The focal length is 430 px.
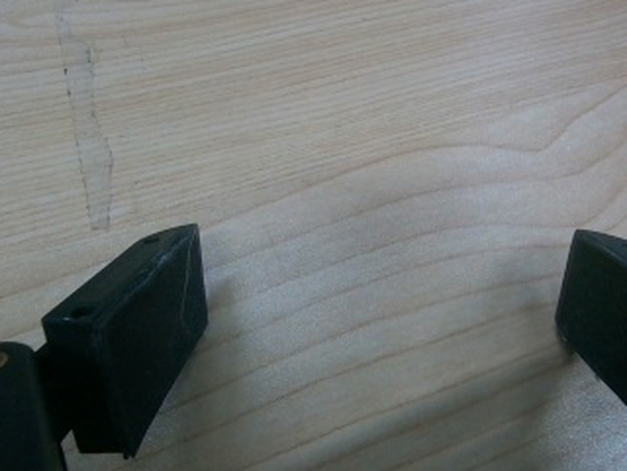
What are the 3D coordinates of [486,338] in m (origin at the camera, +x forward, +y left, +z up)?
(0.097, -0.041, -0.024)

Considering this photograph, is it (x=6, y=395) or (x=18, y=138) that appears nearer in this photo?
(x=6, y=395)

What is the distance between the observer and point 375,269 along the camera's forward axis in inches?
4.20

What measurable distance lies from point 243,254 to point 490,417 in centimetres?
6.9

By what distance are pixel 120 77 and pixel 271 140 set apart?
56 millimetres

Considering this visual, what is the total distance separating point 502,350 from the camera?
0.096 metres

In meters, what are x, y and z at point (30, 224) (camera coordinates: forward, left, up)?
(0.118, 0.075, 0.003)

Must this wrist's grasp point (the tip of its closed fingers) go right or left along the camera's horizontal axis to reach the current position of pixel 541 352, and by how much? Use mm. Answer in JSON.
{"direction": "right", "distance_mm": 35}

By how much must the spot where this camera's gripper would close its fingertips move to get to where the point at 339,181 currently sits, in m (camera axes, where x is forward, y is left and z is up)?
(0.006, 0.010, 0.023)

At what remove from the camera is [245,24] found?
0.149 metres

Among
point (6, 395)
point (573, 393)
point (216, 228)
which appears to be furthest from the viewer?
point (216, 228)

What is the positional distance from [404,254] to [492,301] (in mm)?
24

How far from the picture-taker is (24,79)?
14.2 centimetres

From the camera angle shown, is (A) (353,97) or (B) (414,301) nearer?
(B) (414,301)

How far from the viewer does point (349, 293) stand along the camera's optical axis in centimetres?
10.4

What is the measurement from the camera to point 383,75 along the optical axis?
136mm

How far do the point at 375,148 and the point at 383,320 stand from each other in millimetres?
51

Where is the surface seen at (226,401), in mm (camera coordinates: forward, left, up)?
(95, 19, -37)

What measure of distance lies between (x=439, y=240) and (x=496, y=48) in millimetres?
76

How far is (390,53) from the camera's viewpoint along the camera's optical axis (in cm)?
14.0

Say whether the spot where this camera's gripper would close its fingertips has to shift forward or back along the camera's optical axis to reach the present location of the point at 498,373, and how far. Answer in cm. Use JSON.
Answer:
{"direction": "back", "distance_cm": 1.9}

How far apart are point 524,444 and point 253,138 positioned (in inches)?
4.10

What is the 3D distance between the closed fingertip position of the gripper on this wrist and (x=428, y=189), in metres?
0.025

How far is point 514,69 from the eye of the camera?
0.439 ft

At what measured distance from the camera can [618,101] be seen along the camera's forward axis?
0.414 feet

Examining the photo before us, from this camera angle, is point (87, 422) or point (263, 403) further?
point (263, 403)

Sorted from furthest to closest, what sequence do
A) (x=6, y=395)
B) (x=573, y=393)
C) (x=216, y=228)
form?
(x=216, y=228) → (x=573, y=393) → (x=6, y=395)
